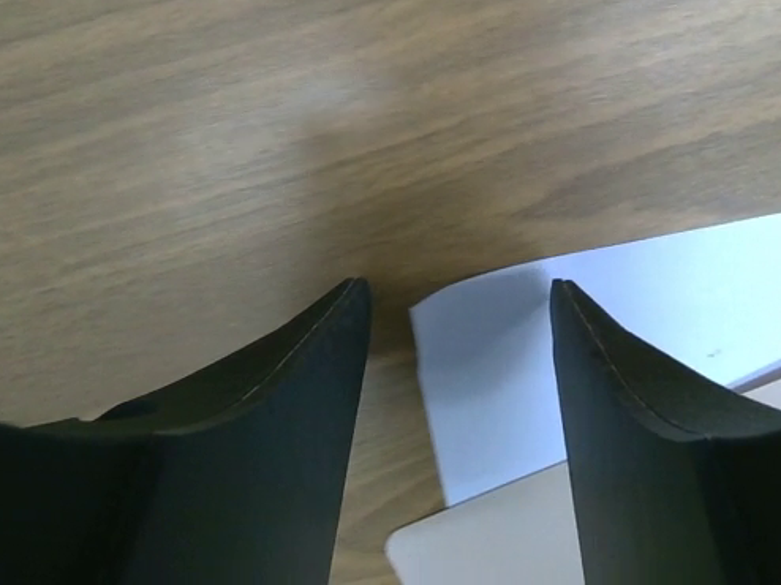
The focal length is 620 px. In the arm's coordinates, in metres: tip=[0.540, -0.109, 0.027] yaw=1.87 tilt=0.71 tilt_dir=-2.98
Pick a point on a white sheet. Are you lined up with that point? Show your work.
White sheet: pixel (739, 299)
Going straight down, the gripper lands at: (456, 283)
Error right in the picture: about 0.075 m
Error up in the picture: about -0.007 m
Picture right, in the arm's axes = (cos(yaw), sin(yaw)) = (cos(1.87), sin(1.87)) = (-0.295, 0.956)
Picture up, in the arm's axes = (-sin(yaw), cos(yaw)) = (-0.956, -0.295)
Move = error right * picture right + error up * picture up = 0.075 * (-0.295, 0.956) + (-0.007) * (-0.956, -0.295) = (-0.015, 0.074) m
Goal = tip + move = (0.540, -0.109) + (-0.015, 0.074) = (0.525, -0.035) m
Length of the move = sqrt((-0.015)^2 + 0.074^2) = 0.076 m
Lined up (within 0.02 m)? 0.076 >= 0.02, so no
